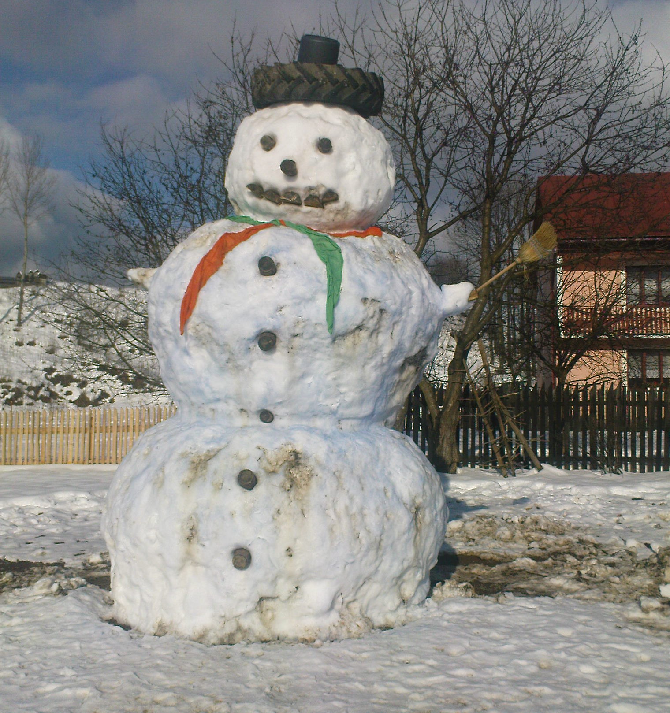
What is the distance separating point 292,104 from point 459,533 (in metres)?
4.15

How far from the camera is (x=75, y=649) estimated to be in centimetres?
331

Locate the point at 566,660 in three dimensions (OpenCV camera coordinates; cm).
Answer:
(112, 148, 322)

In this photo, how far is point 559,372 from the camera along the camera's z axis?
42.4 feet

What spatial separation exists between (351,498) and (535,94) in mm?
9027

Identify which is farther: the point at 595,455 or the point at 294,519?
the point at 595,455

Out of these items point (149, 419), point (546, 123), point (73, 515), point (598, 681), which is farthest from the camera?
point (149, 419)

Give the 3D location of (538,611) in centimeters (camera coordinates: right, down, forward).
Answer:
(122, 152, 396)

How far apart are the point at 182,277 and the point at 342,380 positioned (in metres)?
1.06

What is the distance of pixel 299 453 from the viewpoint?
3.50 metres

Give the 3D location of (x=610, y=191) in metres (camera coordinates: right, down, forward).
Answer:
(4.56, -2.74, 10.98)

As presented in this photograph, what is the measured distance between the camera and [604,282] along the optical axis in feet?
44.0

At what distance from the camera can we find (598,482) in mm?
9156

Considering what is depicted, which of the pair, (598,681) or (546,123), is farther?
(546,123)

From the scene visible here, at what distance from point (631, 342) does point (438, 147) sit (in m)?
9.26

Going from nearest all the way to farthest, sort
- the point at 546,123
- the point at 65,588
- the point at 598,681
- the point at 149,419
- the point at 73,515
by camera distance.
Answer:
the point at 598,681
the point at 65,588
the point at 73,515
the point at 546,123
the point at 149,419

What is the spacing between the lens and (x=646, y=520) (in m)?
6.85

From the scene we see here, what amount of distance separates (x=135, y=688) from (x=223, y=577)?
65 centimetres

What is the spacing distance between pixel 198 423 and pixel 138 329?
7804 mm

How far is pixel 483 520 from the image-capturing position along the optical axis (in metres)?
6.59

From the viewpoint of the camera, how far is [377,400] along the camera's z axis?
386 centimetres

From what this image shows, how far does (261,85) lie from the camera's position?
4078 millimetres
